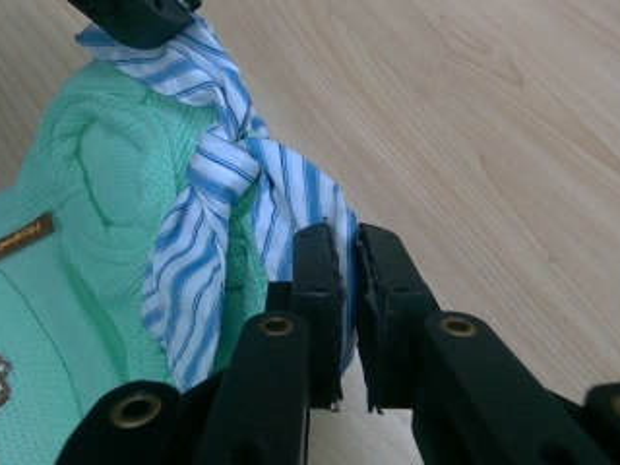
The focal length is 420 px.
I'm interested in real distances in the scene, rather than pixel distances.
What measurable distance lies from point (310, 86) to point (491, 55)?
0.099m

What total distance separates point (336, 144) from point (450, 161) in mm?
56

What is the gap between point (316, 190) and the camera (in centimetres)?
9.5

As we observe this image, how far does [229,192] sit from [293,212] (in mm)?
16

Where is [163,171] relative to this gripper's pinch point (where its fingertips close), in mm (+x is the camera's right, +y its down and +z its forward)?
(-53, -27, 18)

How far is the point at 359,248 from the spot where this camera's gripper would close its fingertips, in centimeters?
1.8

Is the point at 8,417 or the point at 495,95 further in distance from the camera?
the point at 495,95

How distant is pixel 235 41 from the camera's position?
0.739ft

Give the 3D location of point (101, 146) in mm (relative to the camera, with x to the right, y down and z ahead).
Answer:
(-73, -30, 145)

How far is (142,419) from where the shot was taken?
56mm

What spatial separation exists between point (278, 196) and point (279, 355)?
46 mm

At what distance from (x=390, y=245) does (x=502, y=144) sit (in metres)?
0.145

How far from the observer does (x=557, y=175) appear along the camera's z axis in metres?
0.201

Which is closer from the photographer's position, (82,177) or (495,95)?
(82,177)

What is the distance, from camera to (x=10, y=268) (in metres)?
0.183

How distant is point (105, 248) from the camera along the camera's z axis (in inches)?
6.03

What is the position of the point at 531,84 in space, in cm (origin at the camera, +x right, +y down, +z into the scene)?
(11.6, -7.7, 21.9)

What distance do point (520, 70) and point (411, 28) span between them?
62mm

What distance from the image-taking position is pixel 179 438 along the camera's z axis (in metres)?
0.055

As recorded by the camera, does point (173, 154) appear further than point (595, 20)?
No

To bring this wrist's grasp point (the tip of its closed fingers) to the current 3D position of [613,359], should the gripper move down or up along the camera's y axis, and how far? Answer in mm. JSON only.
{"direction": "down", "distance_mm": 44}

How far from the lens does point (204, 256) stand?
0.099 meters

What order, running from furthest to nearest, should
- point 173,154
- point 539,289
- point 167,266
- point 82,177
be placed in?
point 539,289
point 82,177
point 173,154
point 167,266

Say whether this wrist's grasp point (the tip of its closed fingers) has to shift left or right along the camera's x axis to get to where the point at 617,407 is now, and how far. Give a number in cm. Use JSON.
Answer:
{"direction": "right", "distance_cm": 3.3}

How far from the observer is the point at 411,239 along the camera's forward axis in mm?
190

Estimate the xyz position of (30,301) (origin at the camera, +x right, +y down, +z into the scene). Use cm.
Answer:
(-12.0, 3.0, 17.8)

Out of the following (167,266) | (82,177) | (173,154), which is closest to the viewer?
(167,266)
